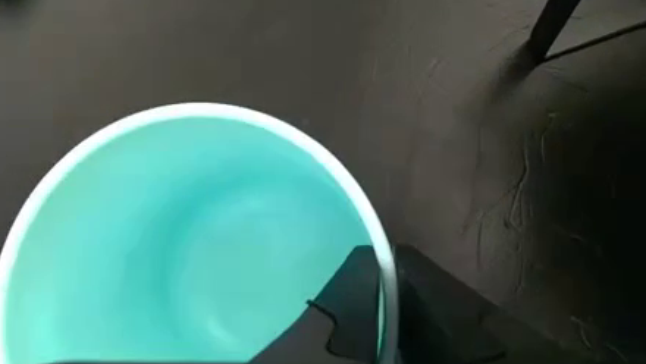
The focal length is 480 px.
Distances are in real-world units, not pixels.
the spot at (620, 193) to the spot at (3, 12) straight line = 11 inches
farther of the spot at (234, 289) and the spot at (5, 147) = the spot at (5, 147)
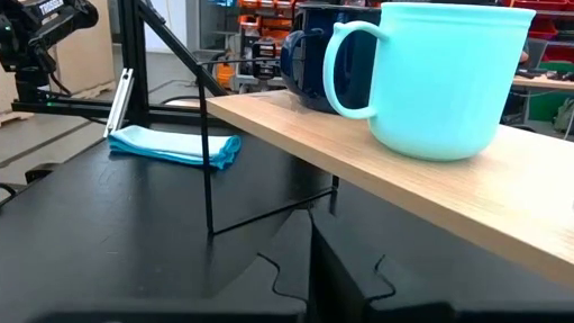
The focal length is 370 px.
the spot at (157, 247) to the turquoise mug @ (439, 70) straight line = 12 inches
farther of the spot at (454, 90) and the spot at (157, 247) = the spot at (157, 247)
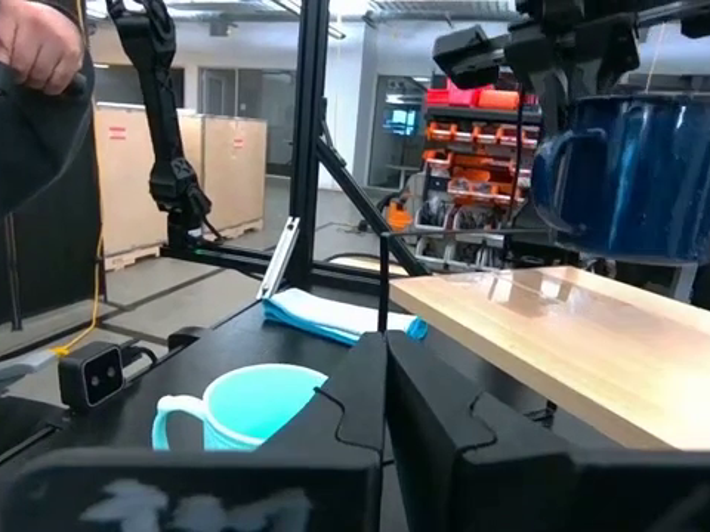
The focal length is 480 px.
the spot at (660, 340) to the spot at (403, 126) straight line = 182 inches
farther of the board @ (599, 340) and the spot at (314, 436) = the board @ (599, 340)
